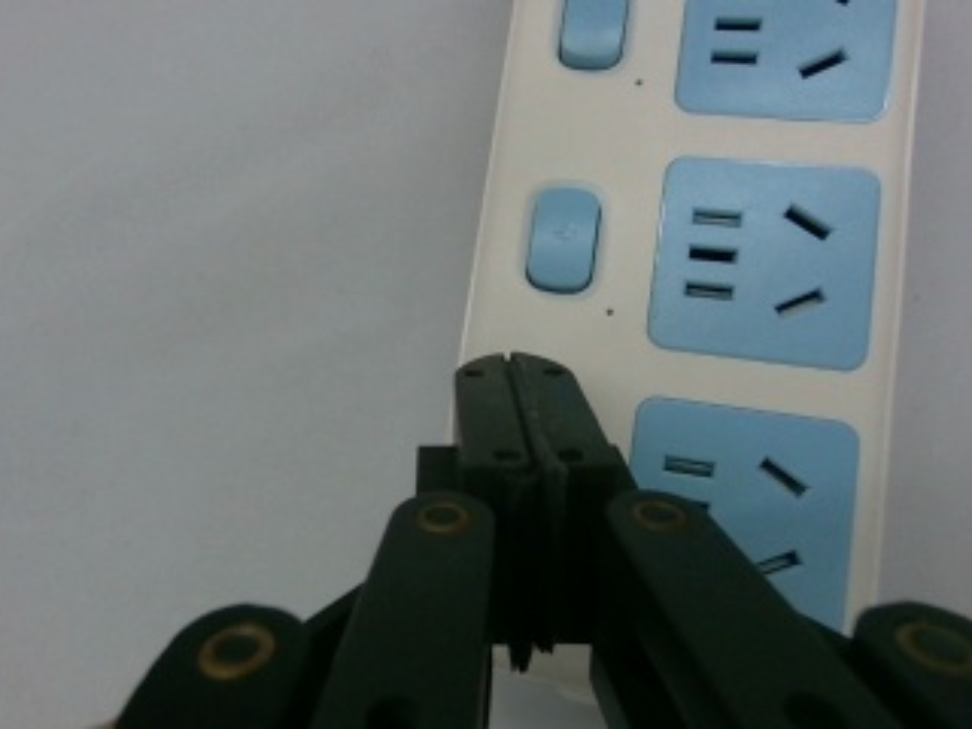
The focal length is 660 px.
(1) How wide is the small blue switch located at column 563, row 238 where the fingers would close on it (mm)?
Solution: ~11mm
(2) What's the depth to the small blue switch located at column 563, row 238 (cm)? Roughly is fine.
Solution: ~11cm
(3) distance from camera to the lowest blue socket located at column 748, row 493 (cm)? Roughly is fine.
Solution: ~10cm
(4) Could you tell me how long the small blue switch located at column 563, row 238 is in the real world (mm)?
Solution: ~19mm
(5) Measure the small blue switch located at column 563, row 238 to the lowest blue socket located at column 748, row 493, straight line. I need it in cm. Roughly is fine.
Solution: ~5cm
